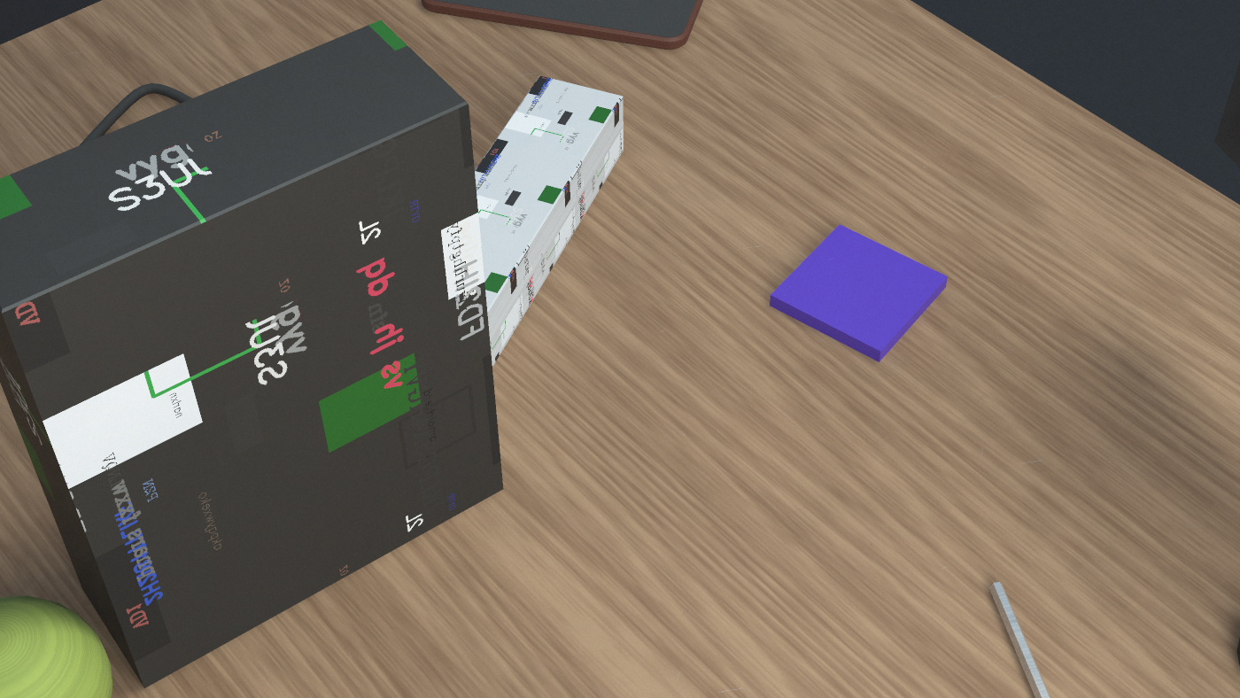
spatial distance the tile near (858, 292) to the surface at (868, 336):
3 centimeters
real distance the surface at (334, 370) to the box near (251, 341):
4 centimeters
farther from lens, the tile near (858, 292) or the box near (251, 341):
the tile
the surface at (205, 651) depth (from camera):
70 centimeters
the surface at (438, 325) camera range:
66 centimeters
